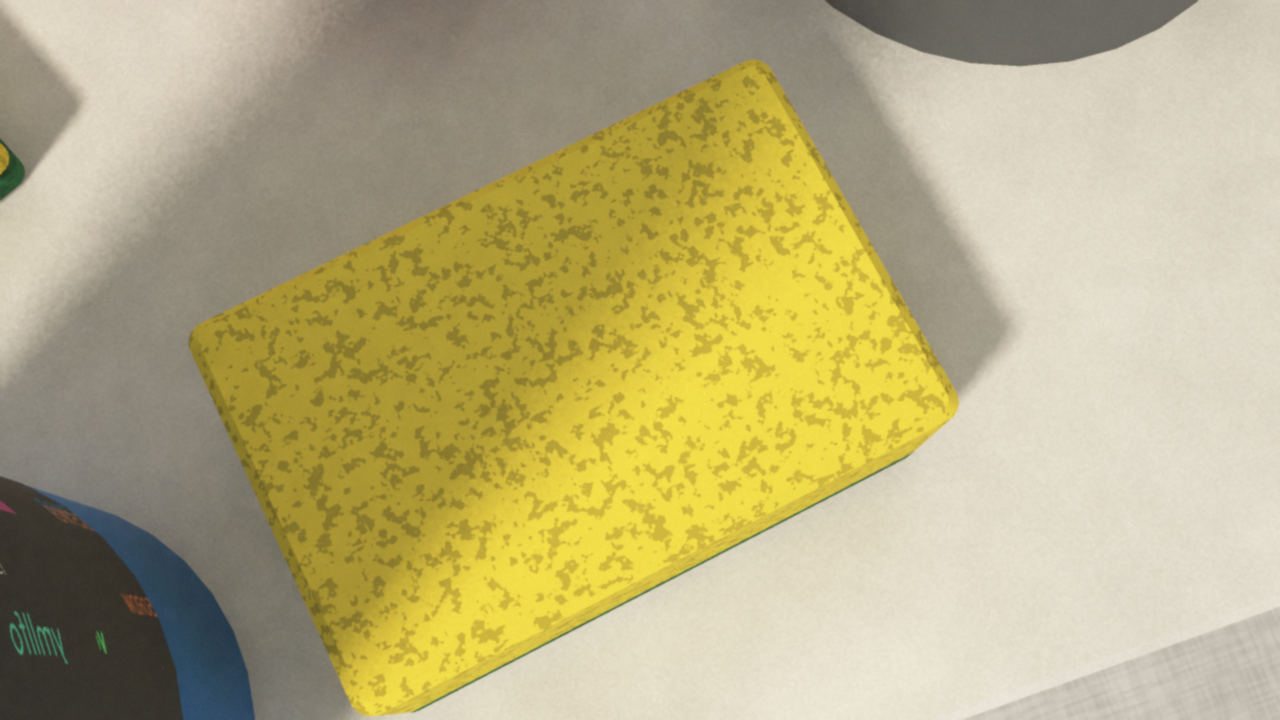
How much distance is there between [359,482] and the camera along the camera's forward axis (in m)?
0.219

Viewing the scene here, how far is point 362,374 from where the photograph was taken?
0.730 ft

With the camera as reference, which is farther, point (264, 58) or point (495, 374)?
point (264, 58)

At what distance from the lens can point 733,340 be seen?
0.223 metres

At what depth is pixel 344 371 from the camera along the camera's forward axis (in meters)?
0.222

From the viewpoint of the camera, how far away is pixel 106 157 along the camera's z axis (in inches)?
10.77

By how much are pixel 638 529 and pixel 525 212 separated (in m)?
0.053

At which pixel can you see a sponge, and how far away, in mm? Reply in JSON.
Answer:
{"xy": [569, 388], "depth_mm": 222}

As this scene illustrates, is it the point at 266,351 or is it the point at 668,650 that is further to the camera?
the point at 668,650

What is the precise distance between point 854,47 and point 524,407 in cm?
10.6

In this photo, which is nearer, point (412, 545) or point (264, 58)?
point (412, 545)

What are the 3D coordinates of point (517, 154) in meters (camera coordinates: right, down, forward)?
(-0.023, -0.039, 0.273)

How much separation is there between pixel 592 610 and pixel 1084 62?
14.2 centimetres

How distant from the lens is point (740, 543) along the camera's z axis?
10.00 inches

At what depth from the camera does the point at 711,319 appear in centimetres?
22.4

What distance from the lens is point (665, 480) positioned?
219 mm

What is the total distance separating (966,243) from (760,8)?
6.1 centimetres

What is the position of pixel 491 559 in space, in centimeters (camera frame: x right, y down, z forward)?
(-2.2, 3.0, 21.6)
